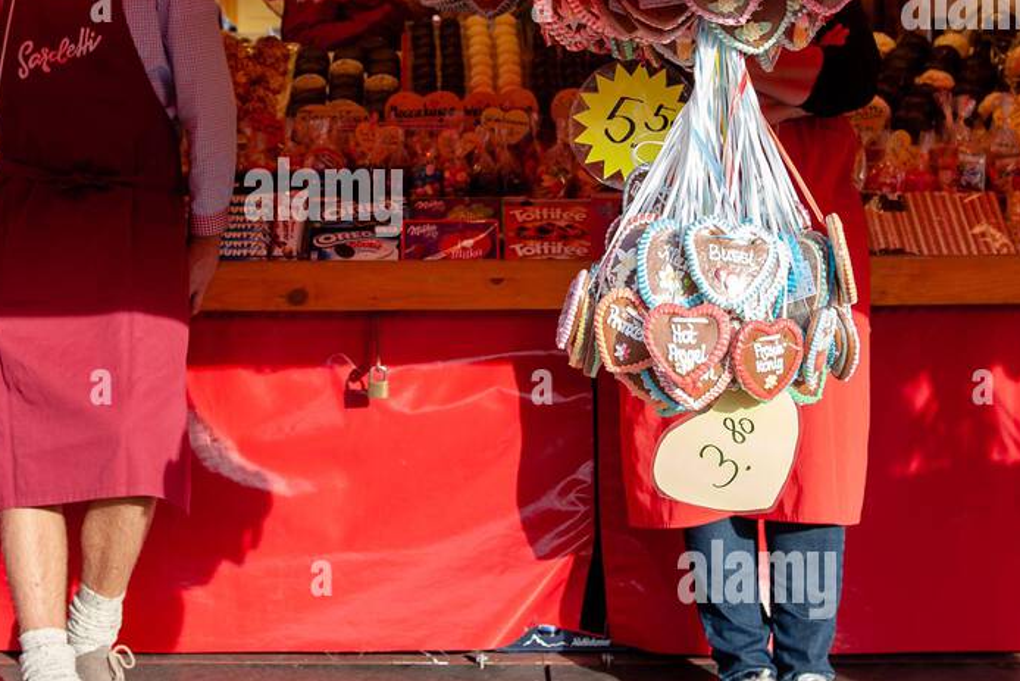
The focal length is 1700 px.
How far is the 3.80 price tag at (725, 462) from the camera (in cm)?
323.8
